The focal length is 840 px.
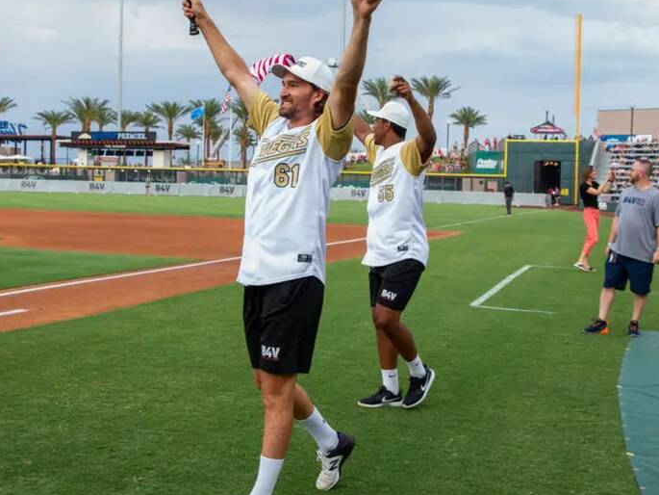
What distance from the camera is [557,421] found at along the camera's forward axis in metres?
6.19

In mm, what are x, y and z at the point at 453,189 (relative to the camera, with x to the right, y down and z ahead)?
(8972, -4205, 59837)

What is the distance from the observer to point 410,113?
6.24 m

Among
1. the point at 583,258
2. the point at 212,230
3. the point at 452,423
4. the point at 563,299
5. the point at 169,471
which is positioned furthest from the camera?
the point at 212,230

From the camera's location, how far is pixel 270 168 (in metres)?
4.34

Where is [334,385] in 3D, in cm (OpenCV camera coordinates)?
(5, 116, 711)

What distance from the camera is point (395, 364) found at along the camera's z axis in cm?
656

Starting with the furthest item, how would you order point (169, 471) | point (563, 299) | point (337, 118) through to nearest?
point (563, 299) → point (169, 471) → point (337, 118)

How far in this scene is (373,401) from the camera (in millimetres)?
6563

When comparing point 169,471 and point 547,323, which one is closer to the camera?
point 169,471

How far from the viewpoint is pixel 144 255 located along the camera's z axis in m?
18.0

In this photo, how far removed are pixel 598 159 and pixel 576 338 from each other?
51646mm

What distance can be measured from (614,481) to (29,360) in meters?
5.27

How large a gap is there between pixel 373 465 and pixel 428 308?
639 centimetres

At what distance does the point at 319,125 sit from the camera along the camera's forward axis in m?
4.24

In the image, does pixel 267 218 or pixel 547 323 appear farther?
pixel 547 323

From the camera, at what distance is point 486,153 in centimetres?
6607

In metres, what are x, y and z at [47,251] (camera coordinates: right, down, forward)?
(-6.00, 0.08, 18.23)

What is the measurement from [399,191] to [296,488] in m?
2.54

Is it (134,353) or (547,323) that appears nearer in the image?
(134,353)

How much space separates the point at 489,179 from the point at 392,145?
54.9 metres

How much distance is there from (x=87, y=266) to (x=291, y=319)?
40.6 ft

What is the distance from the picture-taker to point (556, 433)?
231 inches
